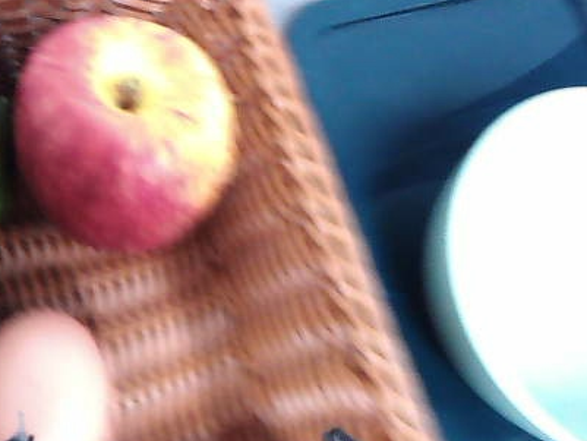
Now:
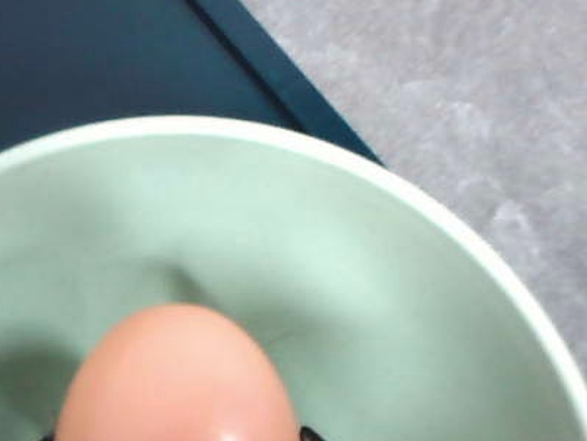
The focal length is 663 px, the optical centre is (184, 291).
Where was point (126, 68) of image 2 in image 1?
[567, 74]
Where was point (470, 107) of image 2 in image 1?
out of view
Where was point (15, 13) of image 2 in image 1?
[517, 21]
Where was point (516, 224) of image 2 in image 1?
out of view
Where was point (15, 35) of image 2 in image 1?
[515, 33]
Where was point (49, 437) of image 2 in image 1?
on the gripper
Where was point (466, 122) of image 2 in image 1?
out of view
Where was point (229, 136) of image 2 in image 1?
out of view
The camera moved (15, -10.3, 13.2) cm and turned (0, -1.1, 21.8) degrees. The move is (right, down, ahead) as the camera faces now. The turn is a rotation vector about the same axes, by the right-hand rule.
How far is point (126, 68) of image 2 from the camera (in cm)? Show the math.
Match in image 1: (567, 74)
Lens distortion: small
Without the rotation = (567, 74) rotated by (0, 1.1, -21.8) degrees = (474, -59)
Disparity in x = 474 - 126 = 348 px
Pixels from centre = 474 - 184 = 290 px
Depth = (focal length * move right - pixels from centre * move ahead) / disparity = (663 * 15 - 290 * 13.2) / 348 = (9945 - 3828) / 348 = 6117 / 348 = 17.6 cm
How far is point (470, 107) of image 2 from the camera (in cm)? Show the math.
Match in image 1: out of view, so can't triangulate
Depth by eye ≈ 18.7 cm
